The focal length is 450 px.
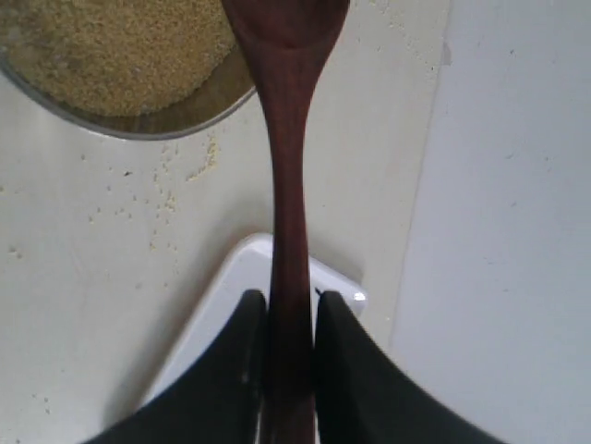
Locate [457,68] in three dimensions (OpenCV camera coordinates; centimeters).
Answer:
(16.6, -13.5, 46.3)

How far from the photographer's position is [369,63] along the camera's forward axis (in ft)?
1.250

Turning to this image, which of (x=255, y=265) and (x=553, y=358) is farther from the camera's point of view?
(x=553, y=358)

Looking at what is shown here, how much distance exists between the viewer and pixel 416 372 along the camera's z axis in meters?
0.652

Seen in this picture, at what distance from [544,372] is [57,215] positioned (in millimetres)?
507

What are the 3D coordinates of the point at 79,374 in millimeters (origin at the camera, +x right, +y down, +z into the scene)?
(-129, 104, 278)

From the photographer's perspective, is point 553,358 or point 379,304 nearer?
point 553,358

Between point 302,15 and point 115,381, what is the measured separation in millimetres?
274

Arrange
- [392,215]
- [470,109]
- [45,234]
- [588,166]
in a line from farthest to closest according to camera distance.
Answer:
[392,215] → [470,109] → [588,166] → [45,234]

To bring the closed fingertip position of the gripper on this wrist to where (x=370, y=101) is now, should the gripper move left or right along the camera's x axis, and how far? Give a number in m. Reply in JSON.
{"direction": "right", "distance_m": 0.069}

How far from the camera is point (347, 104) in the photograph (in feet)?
1.244

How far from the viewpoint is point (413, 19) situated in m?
0.406

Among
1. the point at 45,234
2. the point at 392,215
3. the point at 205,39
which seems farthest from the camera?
the point at 392,215

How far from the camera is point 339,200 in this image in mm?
422

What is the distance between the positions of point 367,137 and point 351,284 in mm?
163

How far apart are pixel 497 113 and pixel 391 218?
15.4cm

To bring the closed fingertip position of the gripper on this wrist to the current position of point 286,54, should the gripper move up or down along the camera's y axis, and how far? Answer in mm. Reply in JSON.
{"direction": "up", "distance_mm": 70}

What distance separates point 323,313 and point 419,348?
583 mm

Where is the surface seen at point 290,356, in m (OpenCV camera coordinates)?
(-0.001, 0.034, 0.101)

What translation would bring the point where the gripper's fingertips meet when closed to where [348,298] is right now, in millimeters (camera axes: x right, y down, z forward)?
(62, 75, 390)

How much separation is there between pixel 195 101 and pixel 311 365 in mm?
141

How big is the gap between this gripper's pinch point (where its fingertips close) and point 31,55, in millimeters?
125

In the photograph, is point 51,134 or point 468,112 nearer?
point 51,134

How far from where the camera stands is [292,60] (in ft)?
0.383

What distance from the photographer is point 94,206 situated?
9.64 inches

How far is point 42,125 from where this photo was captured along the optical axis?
0.211 meters

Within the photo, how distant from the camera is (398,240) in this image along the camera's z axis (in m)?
0.555
